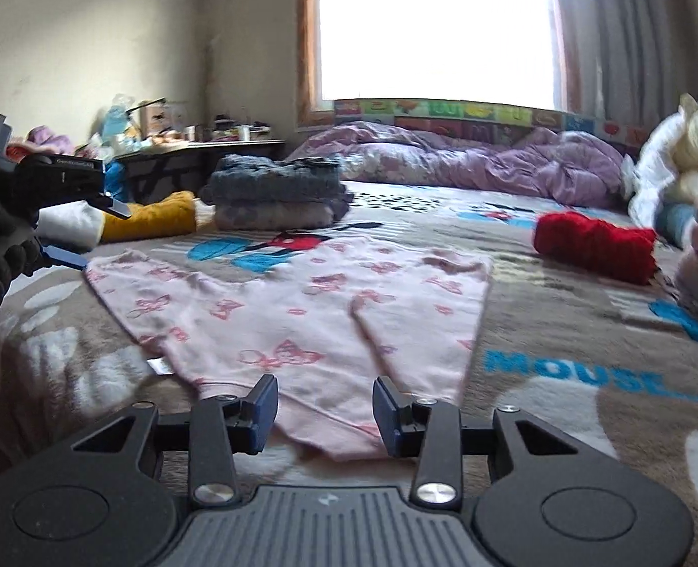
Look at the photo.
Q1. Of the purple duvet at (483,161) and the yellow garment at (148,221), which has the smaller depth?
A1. yellow garment

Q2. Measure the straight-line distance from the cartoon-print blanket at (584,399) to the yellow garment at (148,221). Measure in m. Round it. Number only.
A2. 0.7

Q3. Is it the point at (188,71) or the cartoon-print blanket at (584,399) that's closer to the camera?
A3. cartoon-print blanket at (584,399)

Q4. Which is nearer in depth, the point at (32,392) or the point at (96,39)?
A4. point at (32,392)

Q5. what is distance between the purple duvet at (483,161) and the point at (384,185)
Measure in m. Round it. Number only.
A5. 0.4

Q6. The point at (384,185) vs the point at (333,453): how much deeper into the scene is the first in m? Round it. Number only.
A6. 1.2

